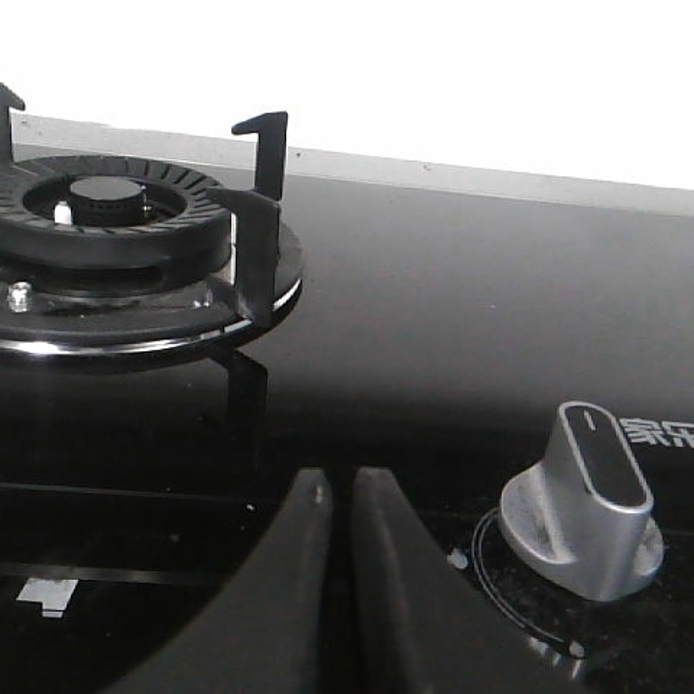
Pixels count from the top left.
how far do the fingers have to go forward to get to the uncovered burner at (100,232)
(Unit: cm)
17.7 cm
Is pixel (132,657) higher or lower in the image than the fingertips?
Lower
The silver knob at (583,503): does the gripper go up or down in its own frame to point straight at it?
Down
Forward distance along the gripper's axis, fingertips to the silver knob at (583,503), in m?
0.047 m
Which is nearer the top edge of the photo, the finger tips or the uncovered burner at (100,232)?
The uncovered burner at (100,232)
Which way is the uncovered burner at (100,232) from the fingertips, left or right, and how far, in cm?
Left by 9.3 cm
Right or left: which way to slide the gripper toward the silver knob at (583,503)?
Right
